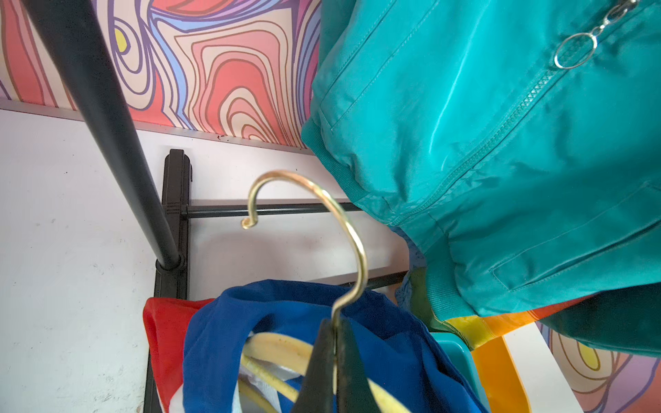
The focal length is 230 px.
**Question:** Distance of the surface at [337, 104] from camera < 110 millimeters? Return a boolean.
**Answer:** false

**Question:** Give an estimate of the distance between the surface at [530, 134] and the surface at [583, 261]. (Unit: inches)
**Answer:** 4.0 inches

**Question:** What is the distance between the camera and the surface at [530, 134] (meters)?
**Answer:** 0.200 meters

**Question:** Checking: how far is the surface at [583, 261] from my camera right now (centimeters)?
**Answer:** 17.2 centimeters

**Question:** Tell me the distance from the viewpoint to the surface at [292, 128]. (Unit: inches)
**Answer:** 21.9 inches

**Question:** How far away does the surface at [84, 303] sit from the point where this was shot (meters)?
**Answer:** 0.287 meters

